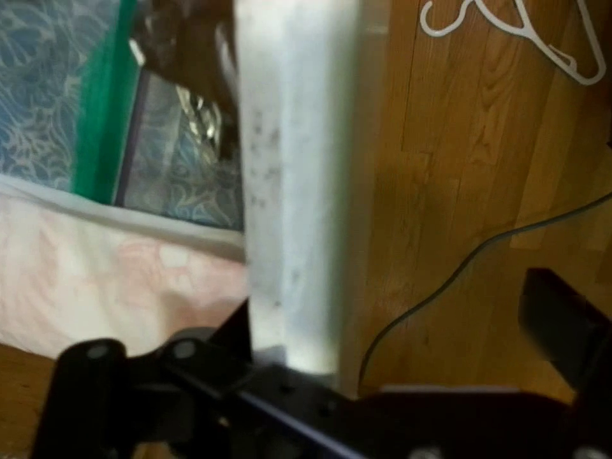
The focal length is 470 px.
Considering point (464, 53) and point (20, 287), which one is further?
point (464, 53)

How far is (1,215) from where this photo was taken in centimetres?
21.0

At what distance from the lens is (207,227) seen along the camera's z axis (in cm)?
17.4

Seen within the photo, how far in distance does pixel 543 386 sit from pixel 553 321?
3.501ft

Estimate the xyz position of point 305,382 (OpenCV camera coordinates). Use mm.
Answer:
(0, 29, 88)

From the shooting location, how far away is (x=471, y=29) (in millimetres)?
774

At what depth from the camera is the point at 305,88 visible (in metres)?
0.086

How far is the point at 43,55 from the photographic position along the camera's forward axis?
18.0 centimetres

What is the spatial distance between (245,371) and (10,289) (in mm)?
165

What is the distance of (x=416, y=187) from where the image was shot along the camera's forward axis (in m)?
0.912

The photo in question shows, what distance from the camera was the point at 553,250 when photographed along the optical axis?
911 millimetres

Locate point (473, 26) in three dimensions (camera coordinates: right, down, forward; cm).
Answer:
(27.5, -33.4, 77.1)

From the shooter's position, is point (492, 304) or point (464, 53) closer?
point (464, 53)

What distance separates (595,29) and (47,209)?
83.7cm

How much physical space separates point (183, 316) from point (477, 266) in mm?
873

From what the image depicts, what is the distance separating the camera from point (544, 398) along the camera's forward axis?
0.094 meters

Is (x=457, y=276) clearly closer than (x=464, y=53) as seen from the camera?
No

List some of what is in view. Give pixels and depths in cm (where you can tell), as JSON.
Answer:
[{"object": "cable", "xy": [475, 251]}, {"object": "hanger", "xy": [526, 32]}, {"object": "dark brown bag", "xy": [188, 38]}, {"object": "pale pinkish bag", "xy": [99, 275], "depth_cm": 19.5}]
